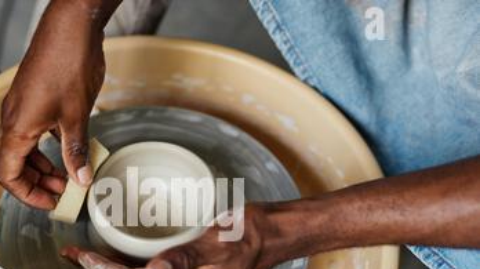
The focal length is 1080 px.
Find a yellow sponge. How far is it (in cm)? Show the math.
Position in the image: (76, 191)
Edge pixels: (61, 220), (101, 144)
Size in the image = √((101 - 61)² + (220 - 144)²) = 86 px
Real size ≈ 8.1 cm
Depth = focal length × real size / size in the image = 1080 × 8.1 / 86 = 101.7 cm
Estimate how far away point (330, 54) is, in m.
1.099
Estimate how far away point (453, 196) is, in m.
0.919
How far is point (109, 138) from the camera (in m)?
1.104
